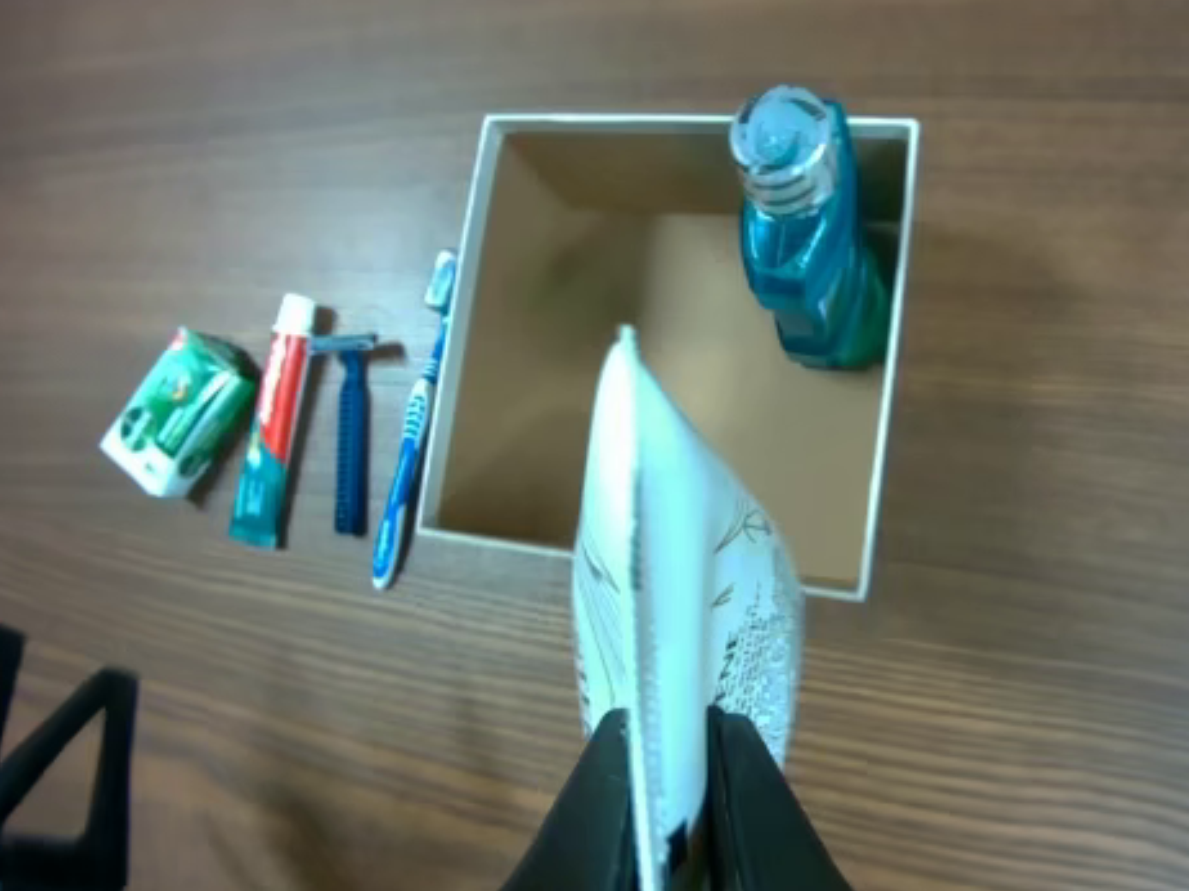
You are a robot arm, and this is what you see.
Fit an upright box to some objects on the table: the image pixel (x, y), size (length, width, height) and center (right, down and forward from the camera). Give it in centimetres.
1. toothpaste tube: [258, 511], [14.2, 2.9, 2.3], [-17.9, -1.4, 50.3] cm

